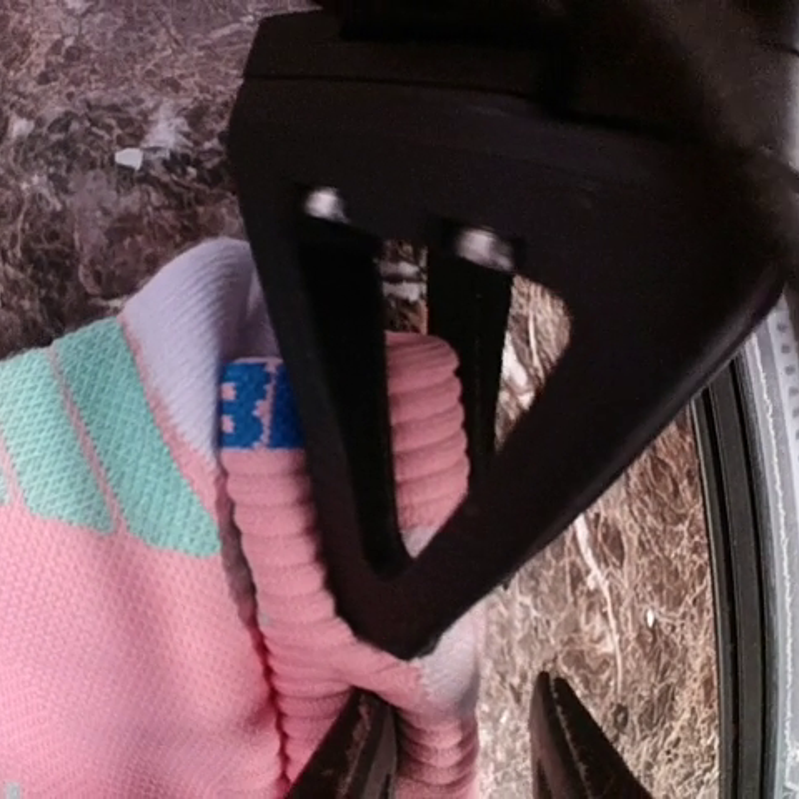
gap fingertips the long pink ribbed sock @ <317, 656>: 2.9 centimeters.
